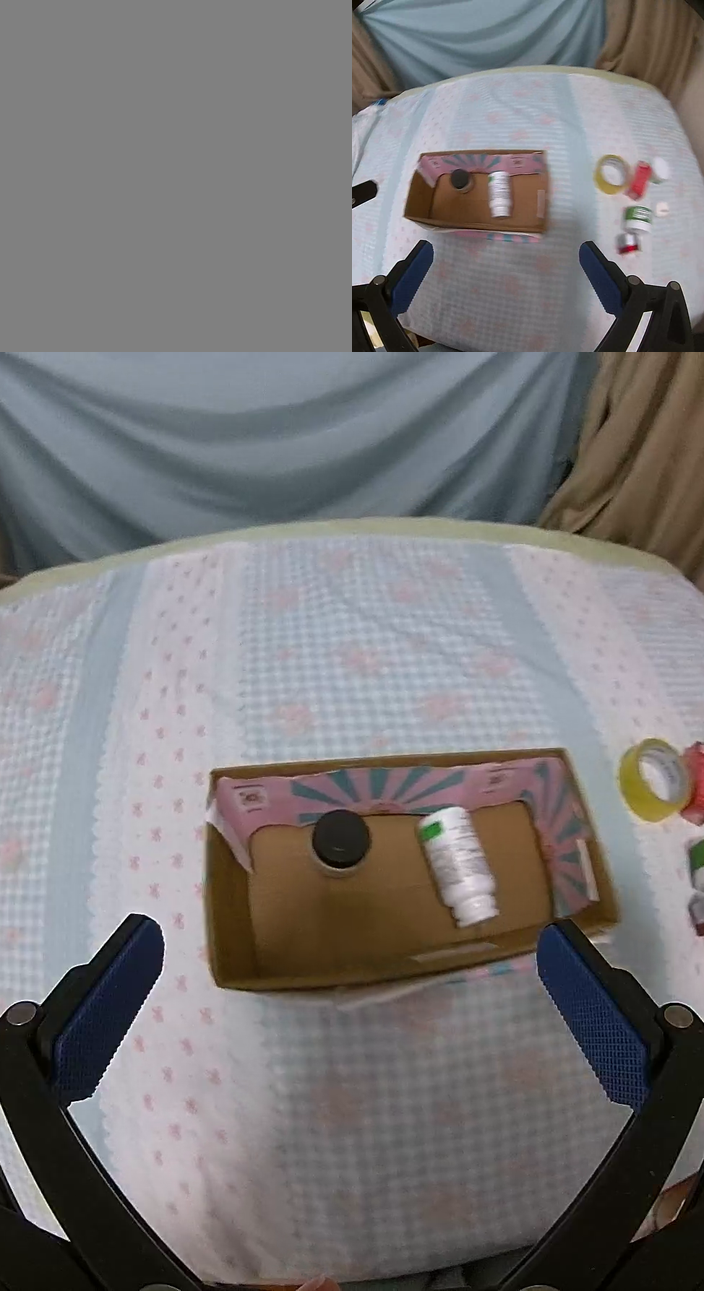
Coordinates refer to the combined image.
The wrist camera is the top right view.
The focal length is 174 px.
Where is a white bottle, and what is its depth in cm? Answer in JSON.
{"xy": [500, 195], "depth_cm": 39.3}
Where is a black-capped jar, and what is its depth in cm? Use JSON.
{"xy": [460, 179], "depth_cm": 42.4}
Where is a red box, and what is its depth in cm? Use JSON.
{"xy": [638, 179], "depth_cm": 33.5}
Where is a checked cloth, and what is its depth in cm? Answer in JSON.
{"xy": [504, 297], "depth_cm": 34.0}
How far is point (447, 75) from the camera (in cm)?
85.7
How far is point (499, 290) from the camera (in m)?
0.349
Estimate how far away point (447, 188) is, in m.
0.465
